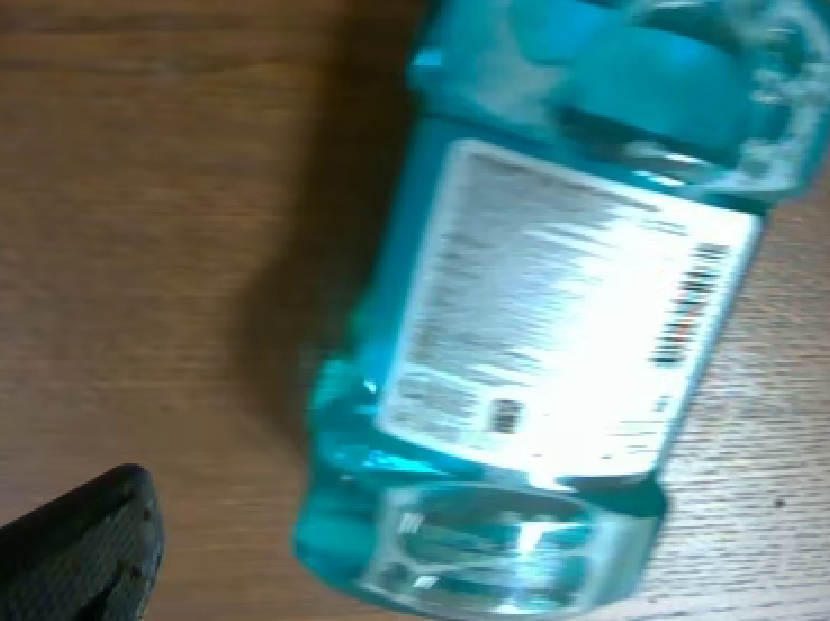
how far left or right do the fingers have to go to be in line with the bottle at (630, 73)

right: 0.8 in

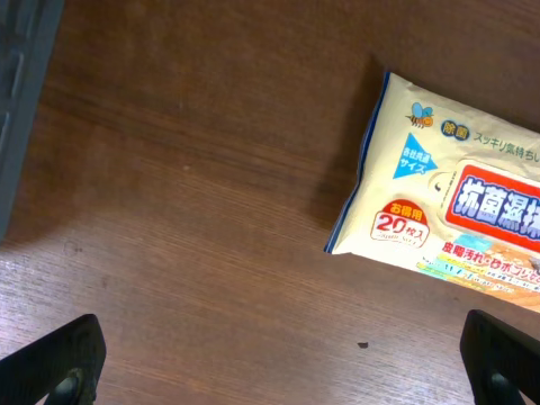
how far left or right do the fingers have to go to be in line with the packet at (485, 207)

right: 5.5 in

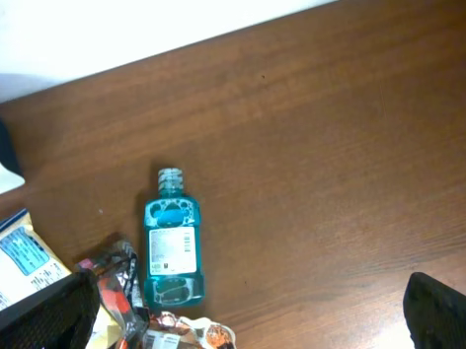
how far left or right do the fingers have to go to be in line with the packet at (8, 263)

left: 11.6 in

